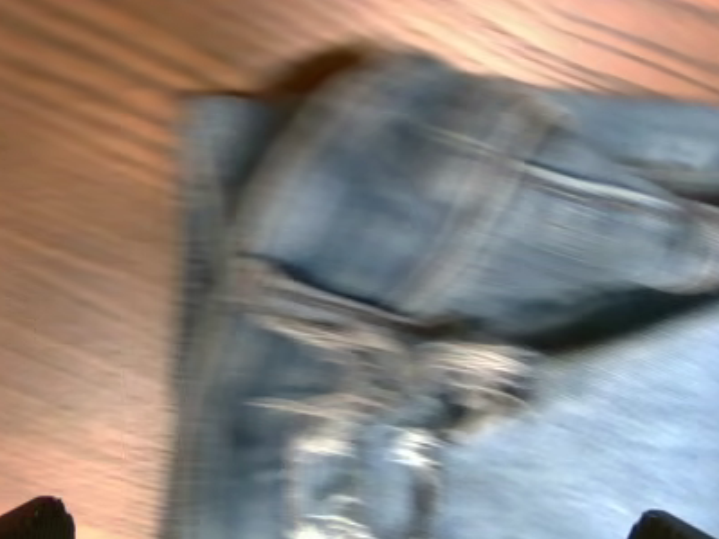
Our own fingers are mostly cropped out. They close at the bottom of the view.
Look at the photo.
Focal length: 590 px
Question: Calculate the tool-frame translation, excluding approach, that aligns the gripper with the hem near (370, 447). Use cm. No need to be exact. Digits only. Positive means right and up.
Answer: 1, -6

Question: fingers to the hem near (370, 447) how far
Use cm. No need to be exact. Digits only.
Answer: 11

